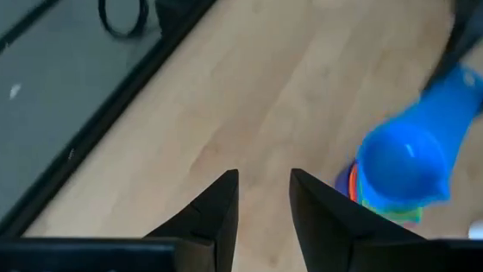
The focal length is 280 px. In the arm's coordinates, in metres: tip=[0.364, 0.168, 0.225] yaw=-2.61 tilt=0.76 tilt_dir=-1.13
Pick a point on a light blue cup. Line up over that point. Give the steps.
Light blue cup: at (407, 152)
Going straight down, the gripper lands at: (233, 233)
Error right in the image ≈ 0.118 m
Error up in the image ≈ 0.044 m
Image right, in the arm's axes = (cos(yaw), sin(yaw)) = (cos(-2.61), sin(-2.61)) = (-0.862, -0.507)
Image up, in the arm's axes = (-sin(yaw), cos(yaw)) = (0.507, -0.862)
Move = error right · image right + error up · image up = 0.118 · (-0.862, -0.507) + 0.044 · (0.507, -0.862) = (-0.079, -0.098) m
Target = tip + move = (0.364, 0.168) + (-0.079, -0.098) = (0.285, 0.070) m
Distance to move = √((-0.079)² + (-0.098)²) = 0.126 m
Lined up before moving (within 0.02 m)? 0.126 ≥ 0.02, so no
